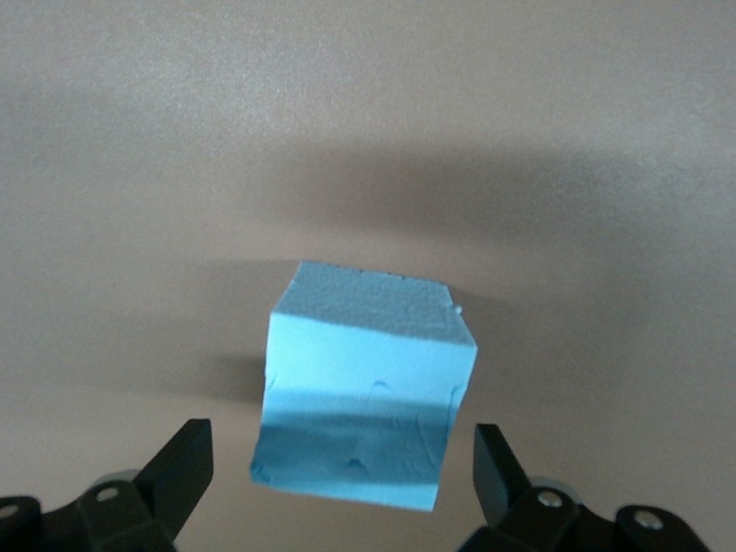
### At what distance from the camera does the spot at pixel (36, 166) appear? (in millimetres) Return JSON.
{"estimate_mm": 167}

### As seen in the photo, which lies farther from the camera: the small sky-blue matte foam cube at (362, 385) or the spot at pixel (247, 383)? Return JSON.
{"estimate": "spot at pixel (247, 383)"}

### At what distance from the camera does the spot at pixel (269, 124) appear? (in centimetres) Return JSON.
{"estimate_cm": 16.2}

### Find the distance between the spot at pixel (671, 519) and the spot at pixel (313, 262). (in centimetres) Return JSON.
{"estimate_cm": 13.3}

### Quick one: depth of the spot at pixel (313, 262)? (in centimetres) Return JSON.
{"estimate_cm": 17.7}

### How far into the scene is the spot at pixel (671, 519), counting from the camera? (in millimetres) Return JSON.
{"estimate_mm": 96}

